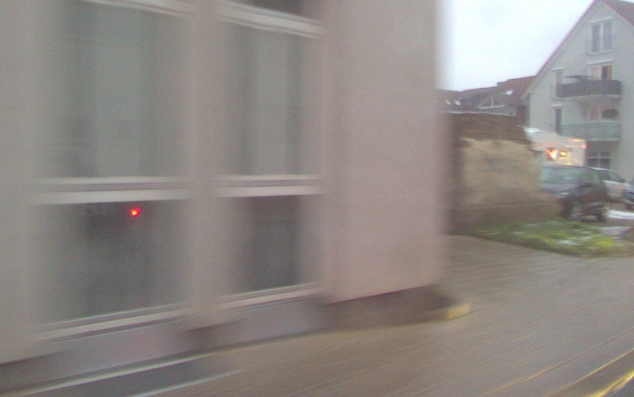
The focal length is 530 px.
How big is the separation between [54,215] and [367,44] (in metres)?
2.80

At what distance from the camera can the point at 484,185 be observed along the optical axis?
11289mm

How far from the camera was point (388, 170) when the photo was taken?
476 cm

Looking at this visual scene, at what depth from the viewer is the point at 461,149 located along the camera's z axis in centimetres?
1107

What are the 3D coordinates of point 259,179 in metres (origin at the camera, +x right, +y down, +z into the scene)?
(-0.46, -0.15, 4.18)

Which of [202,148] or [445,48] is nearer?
[202,148]

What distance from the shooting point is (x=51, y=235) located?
3.11 metres

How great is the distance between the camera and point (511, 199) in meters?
11.8

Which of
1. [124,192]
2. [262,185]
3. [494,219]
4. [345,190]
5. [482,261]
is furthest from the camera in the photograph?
[494,219]

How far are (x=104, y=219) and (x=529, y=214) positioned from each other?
33.8 feet

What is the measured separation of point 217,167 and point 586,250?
26.4 feet

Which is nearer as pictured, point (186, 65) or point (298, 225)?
point (186, 65)

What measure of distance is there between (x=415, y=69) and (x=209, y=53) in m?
2.07

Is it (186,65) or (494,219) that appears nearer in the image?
(186,65)

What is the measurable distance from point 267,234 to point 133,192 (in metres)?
1.26

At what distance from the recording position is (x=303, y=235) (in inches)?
184

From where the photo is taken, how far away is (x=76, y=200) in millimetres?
3310

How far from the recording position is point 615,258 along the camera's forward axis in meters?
9.44

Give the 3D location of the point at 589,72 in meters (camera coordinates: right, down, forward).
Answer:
(18.80, -8.46, 38.68)

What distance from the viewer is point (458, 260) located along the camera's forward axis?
8332mm

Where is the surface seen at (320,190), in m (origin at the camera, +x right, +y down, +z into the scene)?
(0.02, -0.06, 4.53)

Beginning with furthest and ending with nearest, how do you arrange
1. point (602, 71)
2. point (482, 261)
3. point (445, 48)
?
point (602, 71) > point (482, 261) > point (445, 48)

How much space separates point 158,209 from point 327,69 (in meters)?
1.80
